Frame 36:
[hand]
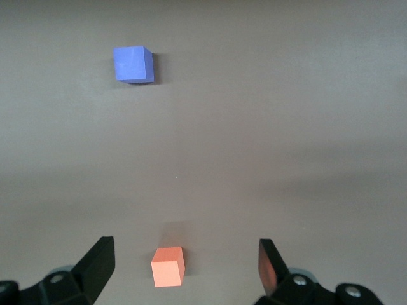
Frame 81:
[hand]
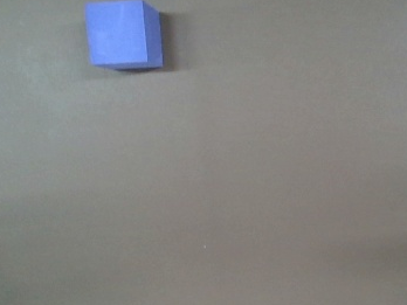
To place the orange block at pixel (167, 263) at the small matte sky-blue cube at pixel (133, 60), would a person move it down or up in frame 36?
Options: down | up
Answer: up
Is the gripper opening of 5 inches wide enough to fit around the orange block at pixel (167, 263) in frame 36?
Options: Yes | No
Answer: Yes
